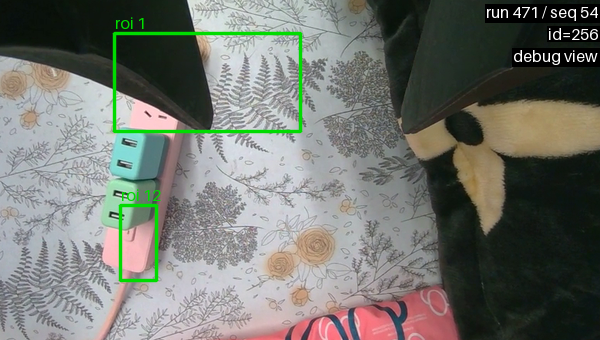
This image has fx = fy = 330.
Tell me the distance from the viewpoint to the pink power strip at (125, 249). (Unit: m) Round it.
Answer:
0.32
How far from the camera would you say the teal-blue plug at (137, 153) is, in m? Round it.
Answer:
0.27
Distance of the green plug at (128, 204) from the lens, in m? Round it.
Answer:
0.27
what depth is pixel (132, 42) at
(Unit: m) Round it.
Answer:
0.08
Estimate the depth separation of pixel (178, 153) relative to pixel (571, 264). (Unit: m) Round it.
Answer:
0.15
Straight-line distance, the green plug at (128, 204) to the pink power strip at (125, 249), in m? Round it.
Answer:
0.07
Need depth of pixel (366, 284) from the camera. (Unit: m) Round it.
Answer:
0.34
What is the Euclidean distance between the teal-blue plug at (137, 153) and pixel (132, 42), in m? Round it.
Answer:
0.21
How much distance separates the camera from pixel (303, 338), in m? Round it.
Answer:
0.31
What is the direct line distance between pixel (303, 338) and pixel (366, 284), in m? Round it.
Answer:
0.08
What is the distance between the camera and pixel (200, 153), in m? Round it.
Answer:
0.34
